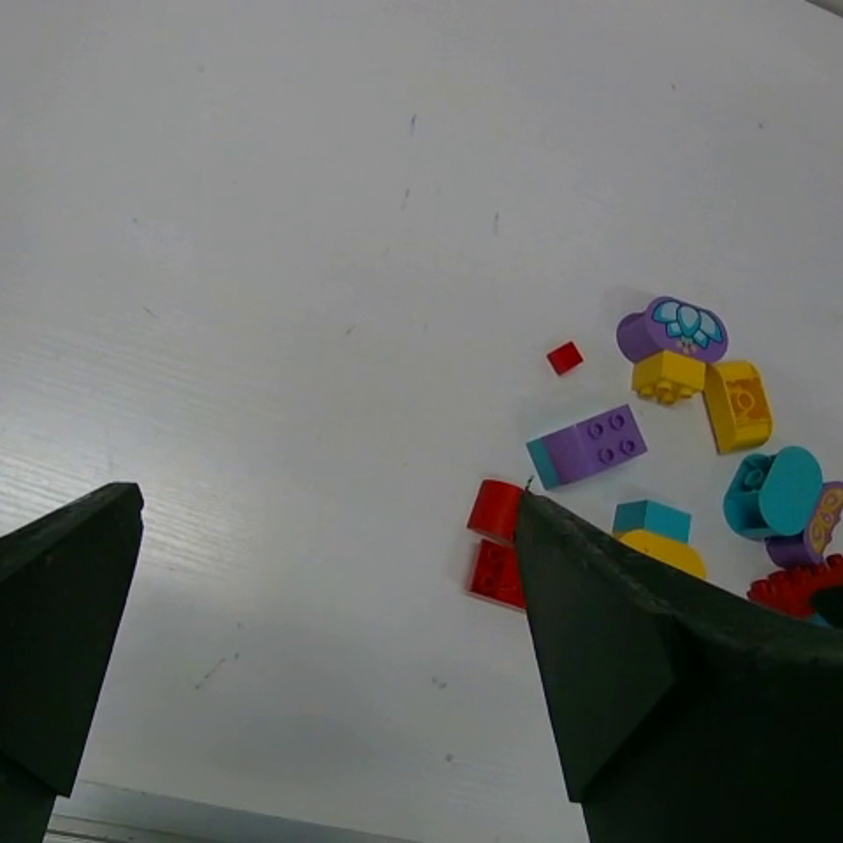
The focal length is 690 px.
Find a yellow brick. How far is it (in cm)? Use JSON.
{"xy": [664, 378], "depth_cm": 43.5}
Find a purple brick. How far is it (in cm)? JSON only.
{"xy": [677, 325], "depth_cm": 44.2}
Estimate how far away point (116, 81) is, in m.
0.417
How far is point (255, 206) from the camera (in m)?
0.422
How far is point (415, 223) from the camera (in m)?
0.446
